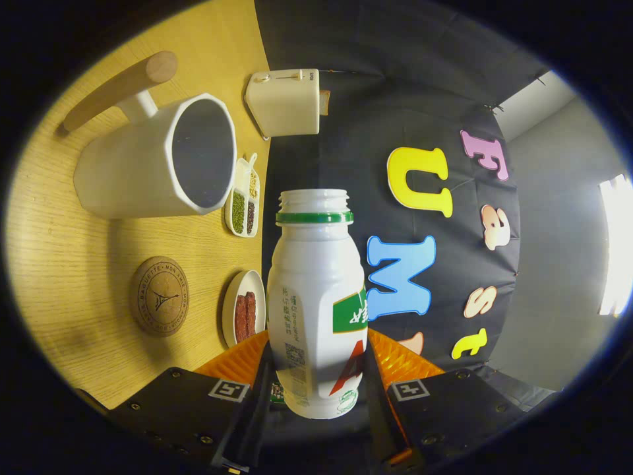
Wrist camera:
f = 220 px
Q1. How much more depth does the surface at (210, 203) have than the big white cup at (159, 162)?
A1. About 5.0 cm further away.

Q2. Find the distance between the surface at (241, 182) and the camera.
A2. Roughly 42.9 cm.

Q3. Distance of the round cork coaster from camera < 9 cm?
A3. No.

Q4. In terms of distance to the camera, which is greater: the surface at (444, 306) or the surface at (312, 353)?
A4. The surface at (444, 306) is farther.

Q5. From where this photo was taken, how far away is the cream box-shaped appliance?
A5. 40.4 cm, roughly.

